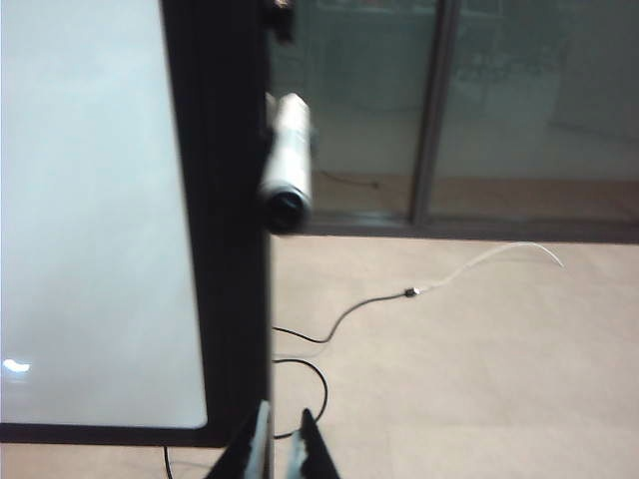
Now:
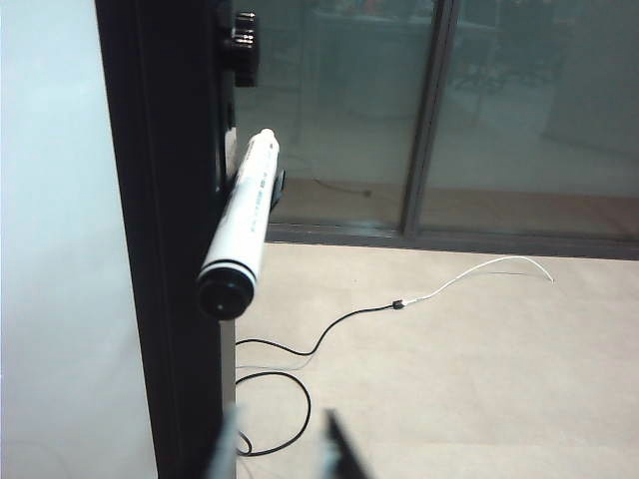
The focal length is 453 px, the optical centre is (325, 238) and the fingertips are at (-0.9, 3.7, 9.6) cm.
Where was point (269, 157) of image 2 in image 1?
[302, 115]
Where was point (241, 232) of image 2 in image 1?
[296, 169]
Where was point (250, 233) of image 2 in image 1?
[303, 169]
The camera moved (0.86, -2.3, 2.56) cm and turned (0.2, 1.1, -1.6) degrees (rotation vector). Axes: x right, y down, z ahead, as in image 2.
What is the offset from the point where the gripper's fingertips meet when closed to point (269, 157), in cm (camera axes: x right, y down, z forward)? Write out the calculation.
Match in image 1: (302, 115)
Lens distortion: small
Corrected for the turn = (302, 115) rotated by (-0.2, -1.1, 1.6) degrees = (297, 116)
Disparity in y = 116 - 157 = -41 px
Pixels from centre = 116 - 238 = -122 px
Depth = (focal length × move down - pixels from centre × move ahead) / disparity = (453 × (-2.3) - (-122) × 2.56) / (-41) = (-1041.9 - (-312.32)) / (-41) = -729.58 / (-41) = 17.8 cm
Right of the camera = (x - centre x) × depth / focal length = (269 - 325) × 17.8 / 453 = -2.2 cm
Down from the camera = (y - centre y) × depth / focal length = (157 - 238) × 17.8 / 453 = -3.2 cm
Offset = (right, down, depth) - fingertips = (-2.2, -3.2, 17.8) - (-0.9, 3.7, 9.6) = (-1.3, -6.9, 8.2) cm
Is that point where the fingertips would close? no
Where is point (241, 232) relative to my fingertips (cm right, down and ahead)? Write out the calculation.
Match in image 1: (296, 169)
Lens distortion: small
Corrected for the turn = (296, 169) rotated by (-0.2, -1.1, 1.6) degrees = (289, 170)
Disparity in y = 170 - 232 = -62 px
Pixels from centre = 170 - 238 = -68 px
Depth = (focal length × move down - pixels from centre × move ahead) / disparity = (453 × (-2.3) - (-68) × 2.56) / (-62) = (-1041.9 - (-174.08)) / (-62) = -867.82 / (-62) = 14.0 cm
Right of the camera = (x - centre x) × depth / focal length = (241 - 325) × 14.0 / 453 = -2.6 cm
Down from the camera = (y - centre y) × depth / focal length = (232 - 238) × 14.0 / 453 = -0.2 cm
Offset = (right, down, depth) - fingertips = (-2.6, -0.2, 14.0) - (-0.9, 3.7, 9.6) = (-1.7, -3.9, 4.4) cm
Is that point where the fingertips would close? no
